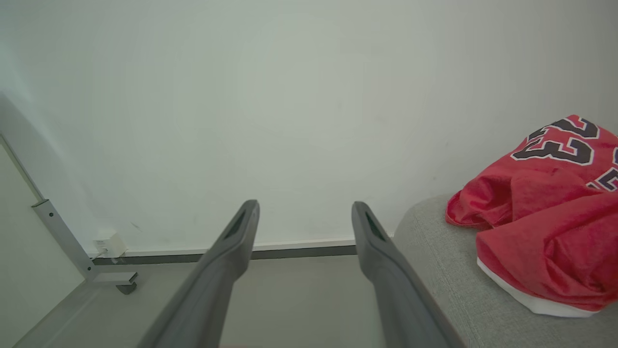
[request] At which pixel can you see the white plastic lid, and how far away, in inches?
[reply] Not in view
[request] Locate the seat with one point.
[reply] (444, 271)
